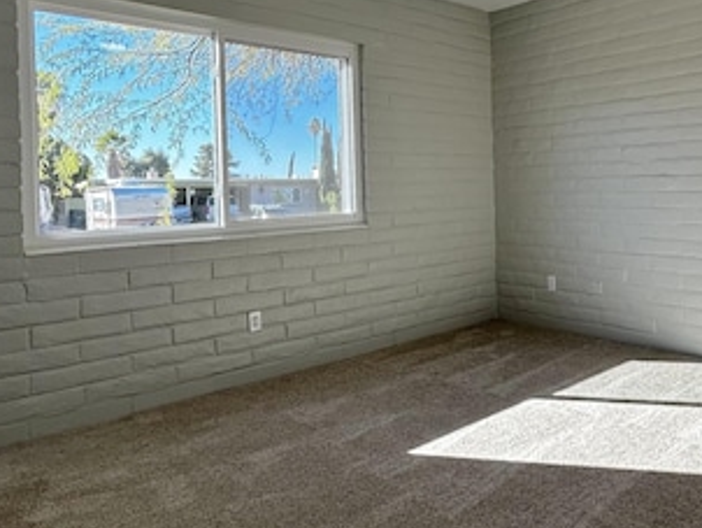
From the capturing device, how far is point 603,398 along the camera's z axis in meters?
3.18

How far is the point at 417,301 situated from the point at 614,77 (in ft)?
7.19

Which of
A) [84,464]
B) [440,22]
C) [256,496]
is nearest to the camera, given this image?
[256,496]

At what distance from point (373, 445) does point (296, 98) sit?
2.29 meters

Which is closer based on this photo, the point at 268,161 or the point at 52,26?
the point at 52,26

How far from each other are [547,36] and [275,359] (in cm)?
304

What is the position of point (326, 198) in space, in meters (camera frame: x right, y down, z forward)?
(-0.12, -0.47, 4.33)

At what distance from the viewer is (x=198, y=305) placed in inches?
150

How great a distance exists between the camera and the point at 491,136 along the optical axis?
16.3ft

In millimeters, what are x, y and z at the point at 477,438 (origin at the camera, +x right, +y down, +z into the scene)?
(611, 792, 2886)

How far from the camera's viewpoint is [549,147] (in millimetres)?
4491

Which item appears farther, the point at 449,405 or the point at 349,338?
the point at 349,338

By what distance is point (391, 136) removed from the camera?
444 centimetres

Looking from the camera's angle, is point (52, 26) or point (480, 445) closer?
point (480, 445)

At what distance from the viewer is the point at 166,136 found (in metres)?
3.69

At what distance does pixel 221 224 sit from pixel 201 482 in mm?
1572

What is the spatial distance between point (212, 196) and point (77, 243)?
729mm

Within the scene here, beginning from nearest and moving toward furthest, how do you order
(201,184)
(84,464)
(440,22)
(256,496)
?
1. (256,496)
2. (84,464)
3. (201,184)
4. (440,22)

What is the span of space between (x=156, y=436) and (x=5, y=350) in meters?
0.78

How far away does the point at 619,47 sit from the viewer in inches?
153

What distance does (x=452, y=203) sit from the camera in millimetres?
4806

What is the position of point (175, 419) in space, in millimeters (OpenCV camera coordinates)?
(-821, 757, 3525)

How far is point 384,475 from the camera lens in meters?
2.65
